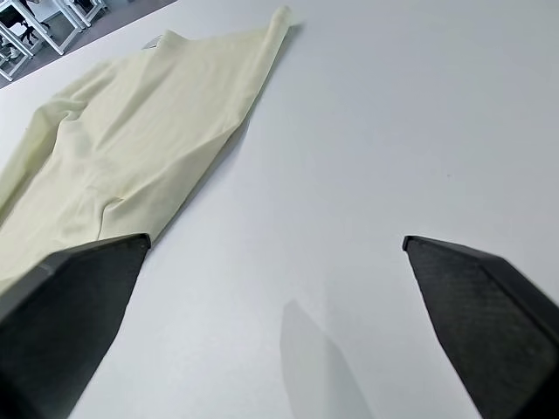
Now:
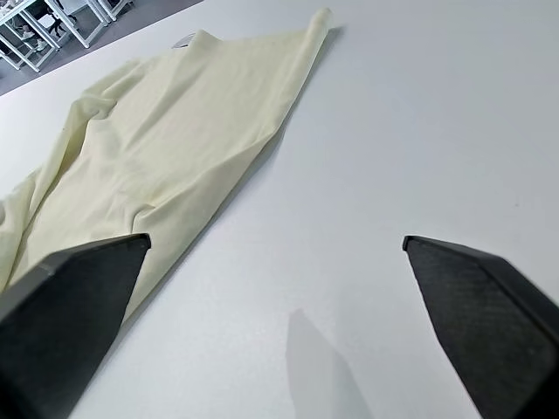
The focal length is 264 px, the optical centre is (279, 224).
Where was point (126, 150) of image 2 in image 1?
[97, 148]
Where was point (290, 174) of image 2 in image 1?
[253, 161]
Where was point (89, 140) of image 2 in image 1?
[60, 141]
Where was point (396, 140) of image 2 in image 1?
[347, 125]
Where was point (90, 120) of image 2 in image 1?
[61, 122]
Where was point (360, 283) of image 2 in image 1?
[314, 253]
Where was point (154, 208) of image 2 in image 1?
[122, 200]
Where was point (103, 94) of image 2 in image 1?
[73, 97]
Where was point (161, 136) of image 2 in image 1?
[131, 133]
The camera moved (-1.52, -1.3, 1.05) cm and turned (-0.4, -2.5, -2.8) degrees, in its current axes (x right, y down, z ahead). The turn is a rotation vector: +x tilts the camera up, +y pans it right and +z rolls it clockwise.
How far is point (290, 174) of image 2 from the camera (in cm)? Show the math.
In image 1: (253, 161)
Lens distortion: small
With the camera's turn undone = (253, 161) rotated by (0.4, 2.5, 2.8) degrees = (268, 158)
Disparity in x = 268 − 290 = -22 px
Pixels from centre = 268 − 279 = -11 px
Depth = (focal length × move right − pixels from centre × move ahead) / disparity = (264 × (-1.52) − (-11) × 1.05) / (-22) = (-401.28 − (-11.55)) / (-22) = -389.73 / (-22) = 17.7 cm
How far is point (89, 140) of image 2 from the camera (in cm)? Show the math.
In image 1: (60, 141)
Lens distortion: small
With the camera's turn undone = (60, 141) rotated by (0.4, 2.5, 2.8) degrees = (82, 132)
Disparity in y = 132 − 140 = -8 px, too small to triangulate
Estimated depth ≈ 31.1 cm
